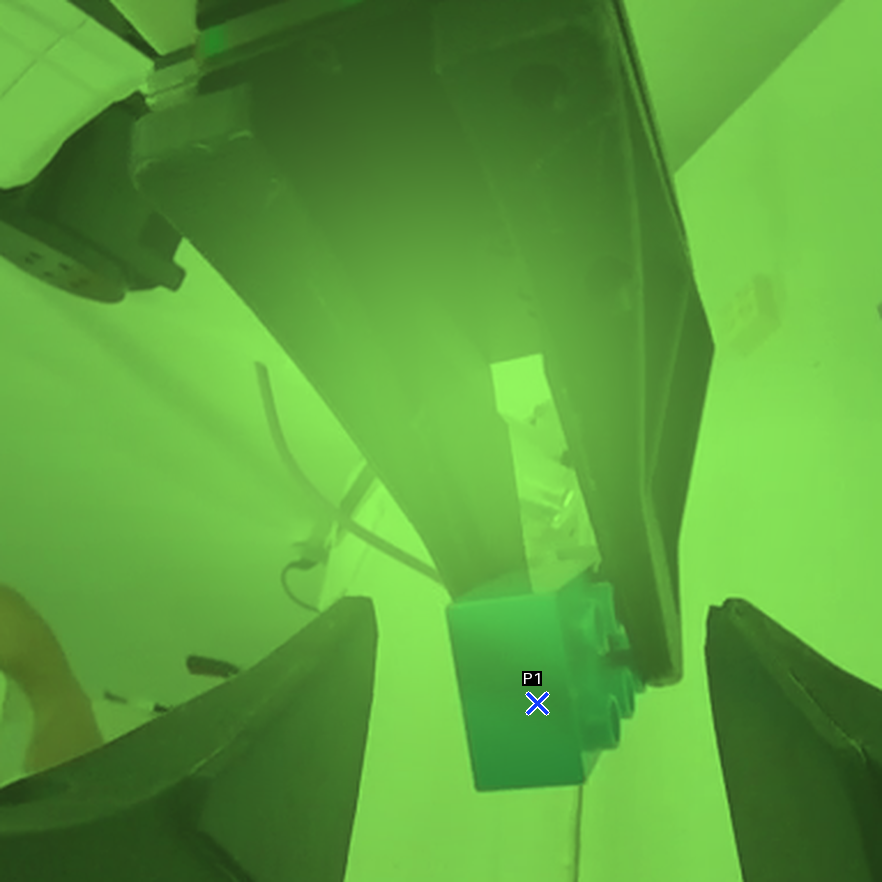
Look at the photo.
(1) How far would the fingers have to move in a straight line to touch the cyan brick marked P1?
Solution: 1.4 centimeters
